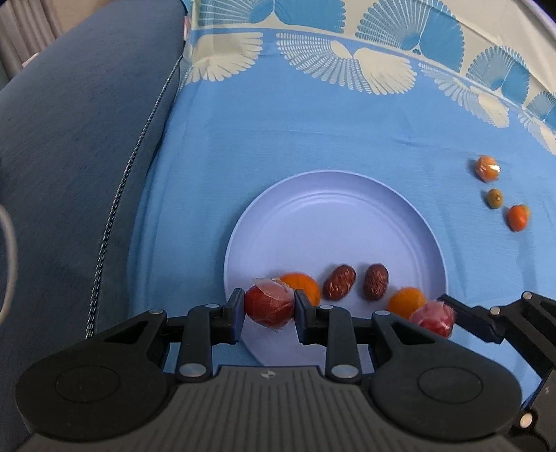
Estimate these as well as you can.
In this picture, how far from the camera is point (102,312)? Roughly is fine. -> Roughly 16 cm.
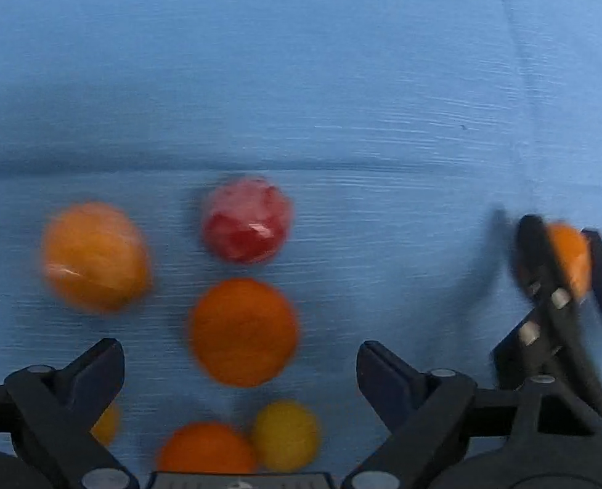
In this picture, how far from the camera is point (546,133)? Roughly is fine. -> Roughly 21 cm.
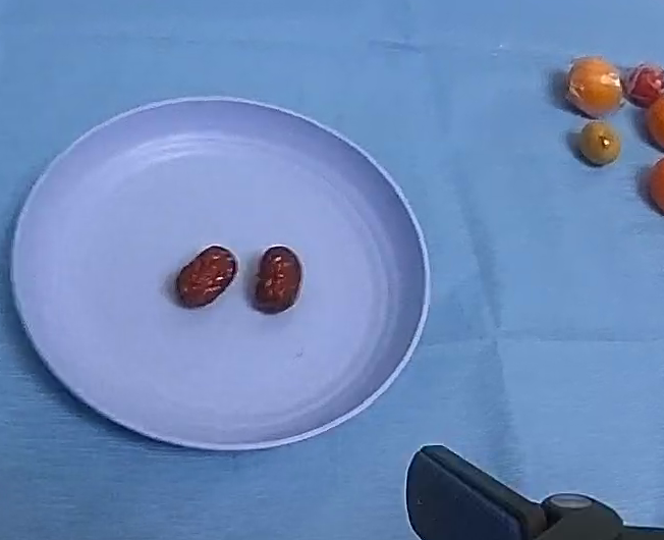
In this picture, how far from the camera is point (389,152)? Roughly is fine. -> Roughly 45 cm.
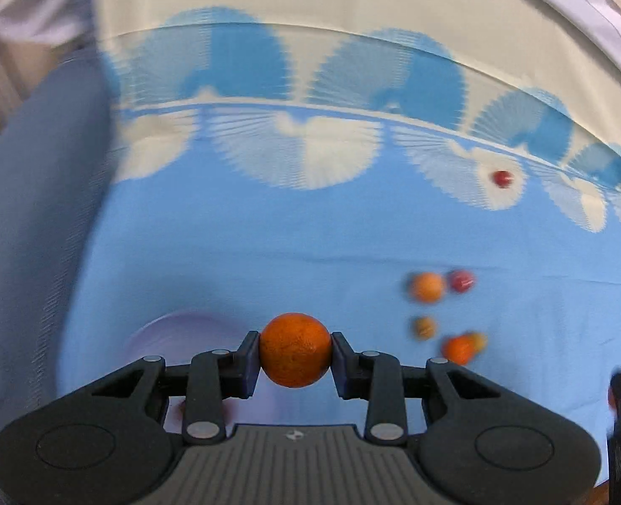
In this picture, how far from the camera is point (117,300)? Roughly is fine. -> Roughly 34 cm.
